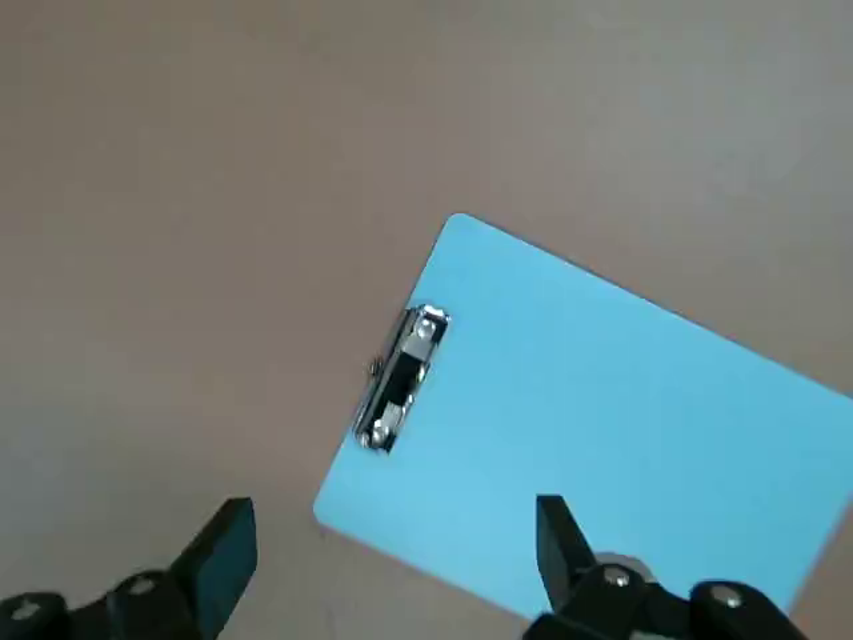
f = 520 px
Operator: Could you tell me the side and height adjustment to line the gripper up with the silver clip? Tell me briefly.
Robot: Approximately 0.011m left and 0.003m up.
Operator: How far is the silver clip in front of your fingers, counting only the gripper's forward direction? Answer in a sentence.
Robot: That'd be 0.174m.
